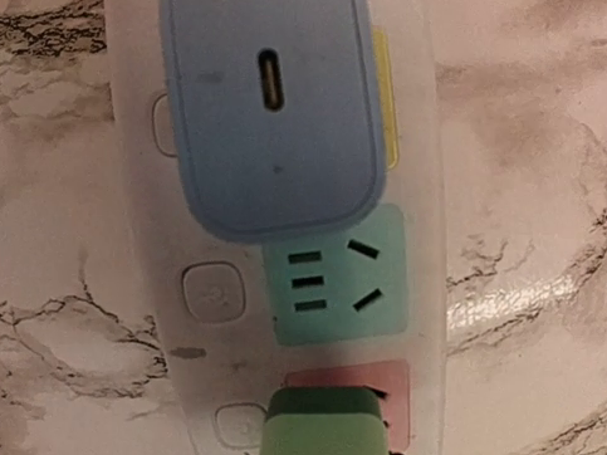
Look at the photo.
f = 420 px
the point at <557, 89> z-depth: 12 centimeters
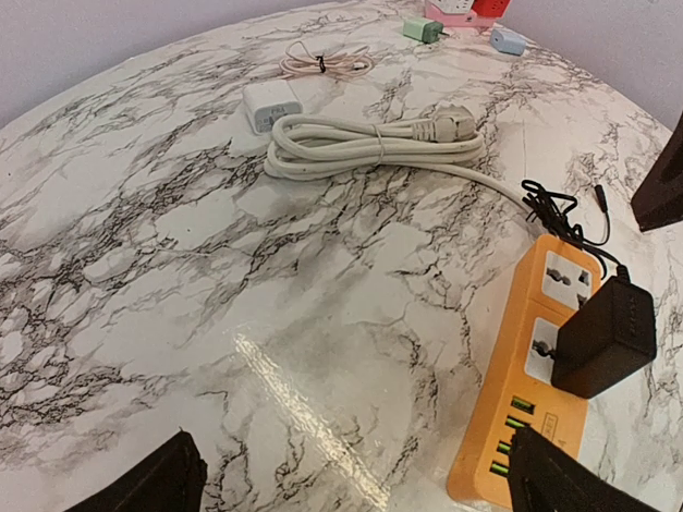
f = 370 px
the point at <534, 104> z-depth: 37 centimeters
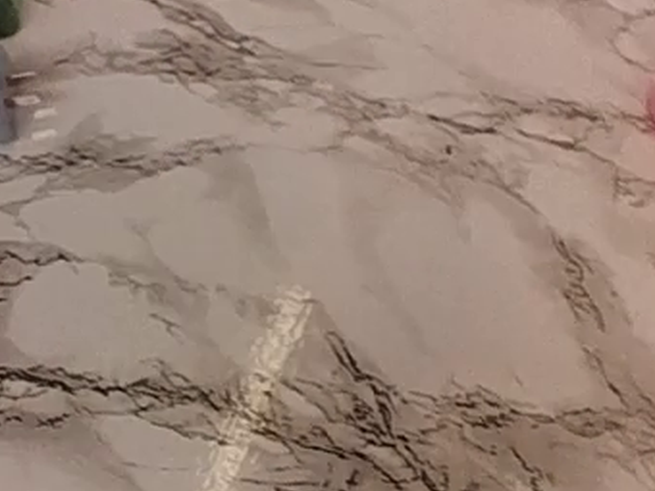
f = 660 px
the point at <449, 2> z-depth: 32 centimeters
